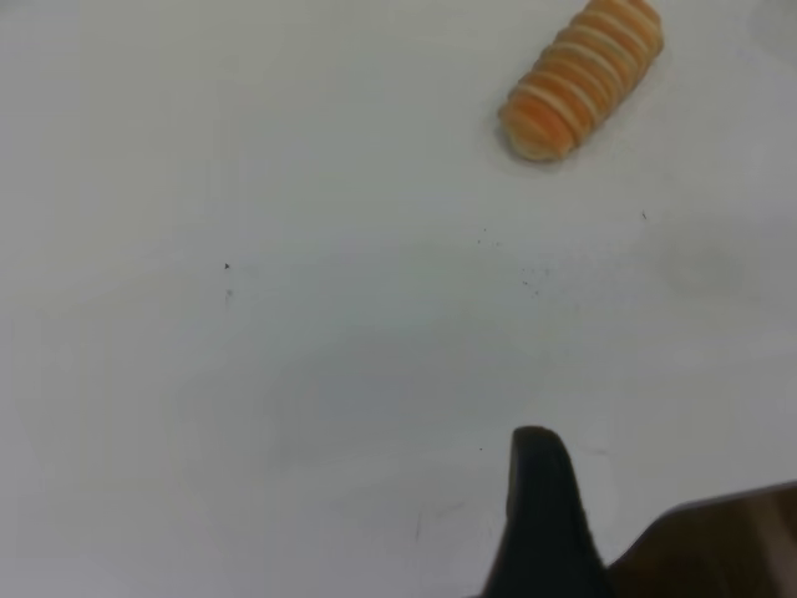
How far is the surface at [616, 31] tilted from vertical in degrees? 65°
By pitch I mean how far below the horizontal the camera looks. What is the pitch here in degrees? 62°
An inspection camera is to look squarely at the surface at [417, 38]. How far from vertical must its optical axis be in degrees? 0°
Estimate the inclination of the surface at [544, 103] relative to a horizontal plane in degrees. 11°
